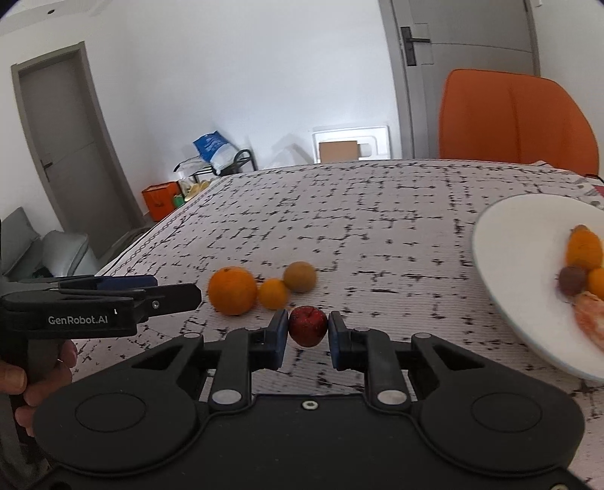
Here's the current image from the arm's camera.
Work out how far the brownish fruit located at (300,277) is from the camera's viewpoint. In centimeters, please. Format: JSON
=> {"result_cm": 22.0}
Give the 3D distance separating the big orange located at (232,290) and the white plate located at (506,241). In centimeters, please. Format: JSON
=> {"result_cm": 22.2}
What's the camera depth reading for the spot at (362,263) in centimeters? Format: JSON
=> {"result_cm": 23.9}
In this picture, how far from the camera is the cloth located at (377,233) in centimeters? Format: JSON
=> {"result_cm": 26.4}
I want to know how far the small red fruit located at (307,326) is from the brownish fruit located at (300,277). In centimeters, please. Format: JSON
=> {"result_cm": 10.0}
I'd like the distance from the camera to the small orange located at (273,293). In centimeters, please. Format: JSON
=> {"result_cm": 21.1}
